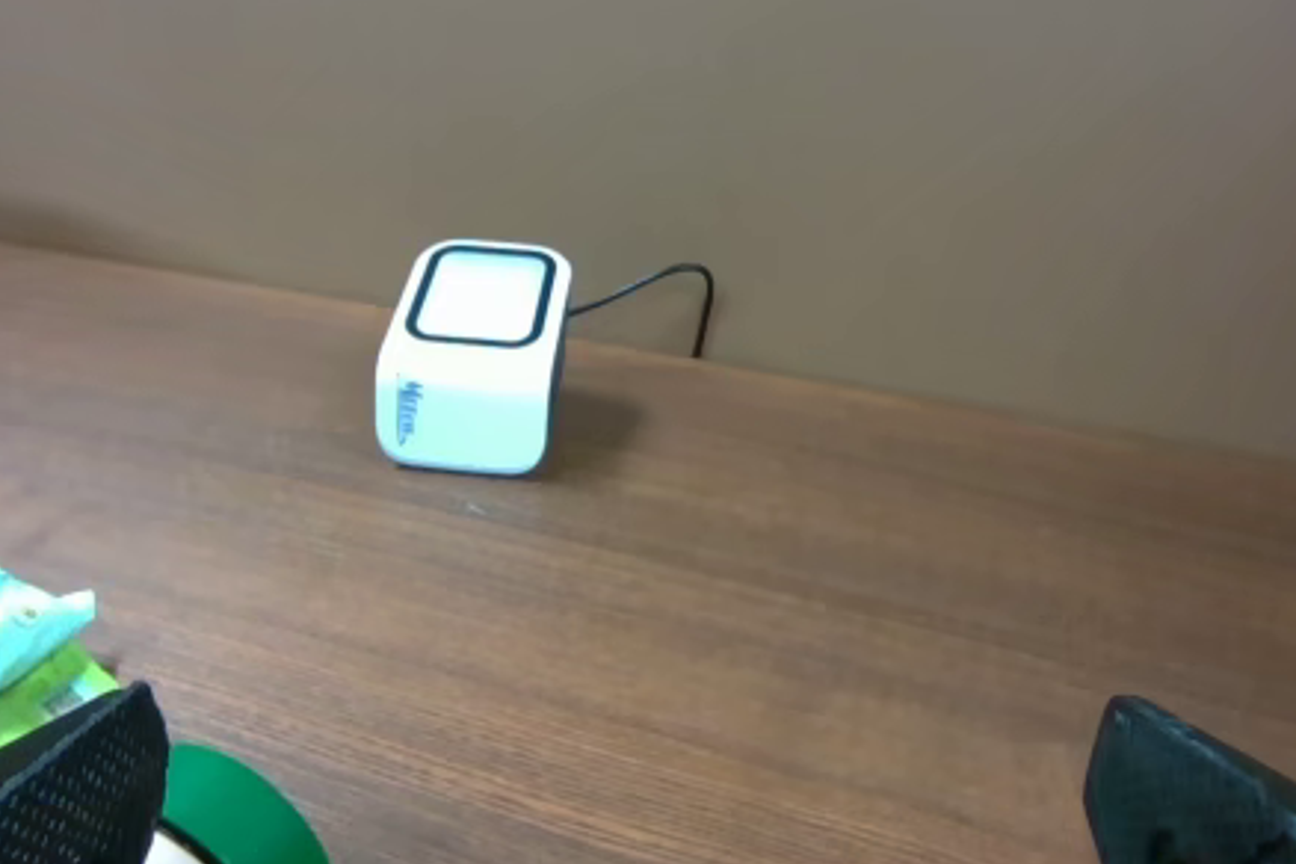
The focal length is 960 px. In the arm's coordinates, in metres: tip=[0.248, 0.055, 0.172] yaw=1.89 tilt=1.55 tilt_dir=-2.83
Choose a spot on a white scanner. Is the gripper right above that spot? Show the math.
White scanner: at (468, 371)
Spot straight below the gripper: below the image
Error right in the image ≈ -0.072 m
Error up in the image ≈ 0.366 m
Image right, in the arm's axes = (cos(yaw), sin(yaw)) = (cos(1.89), sin(1.89)) = (-0.314, 0.949)
Image up, in the arm's axes = (-sin(yaw), cos(yaw)) = (-0.949, -0.314)
Move = error right × image right + error up × image up = -0.072 × (-0.314, 0.949) + 0.366 × (-0.949, -0.314) = (-0.325, -0.183) m
New position = tip + move = (0.248, 0.055) + (-0.325, -0.183) = (-0.077, -0.128) m
Distance to move = √((-0.325)² + (-0.183)²) = 0.373 m
Lined up (within 0.02 m)? 0.373 ≥ 0.02, so no
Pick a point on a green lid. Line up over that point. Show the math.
Green lid: at (232, 815)
Spot straight below the gripper: below the image
Error right in the image ≈ -0.087 m
Error up in the image ≈ 0.092 m
Image right, in the arm's axes = (cos(yaw), sin(yaw)) = (cos(1.89), sin(1.89)) = (-0.314, 0.949)
Image up, in the arm's axes = (-sin(yaw), cos(yaw)) = (-0.949, -0.314)
Move = error right × image right + error up × image up = -0.087 × (-0.314, 0.949) + 0.092 × (-0.949, -0.314) = (-0.060, -0.111) m
New position = tip + move = (0.248, 0.055) + (-0.060, -0.111) = (0.188, -0.056) m
Distance to move = √((-0.060)² + (-0.111)²) = 0.126 m
Lined up already (within 0.02 m)? 0.126 ≥ 0.02, so no
